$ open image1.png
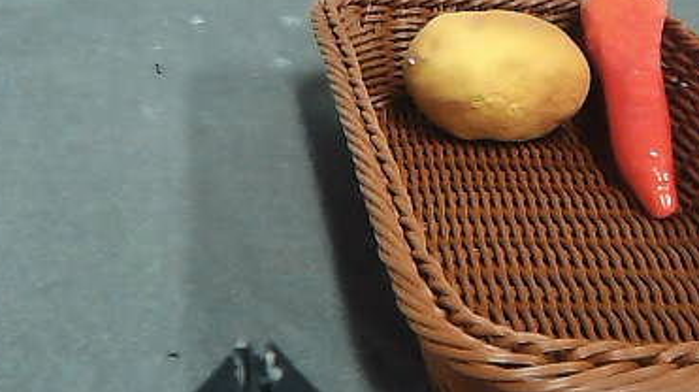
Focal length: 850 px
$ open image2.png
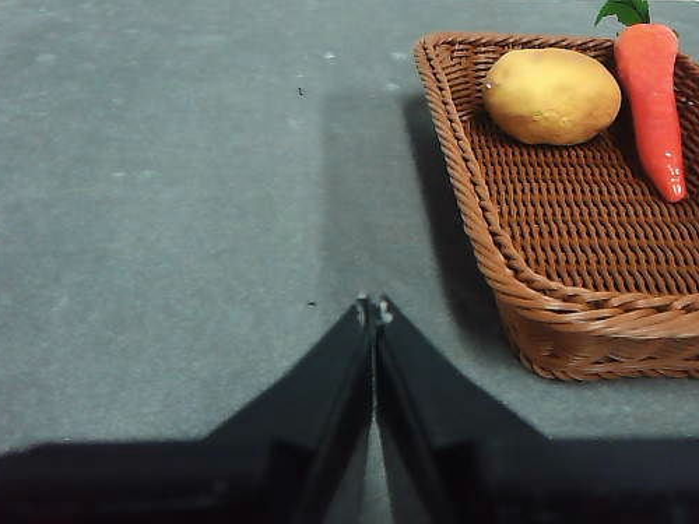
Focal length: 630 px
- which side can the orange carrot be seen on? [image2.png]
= right
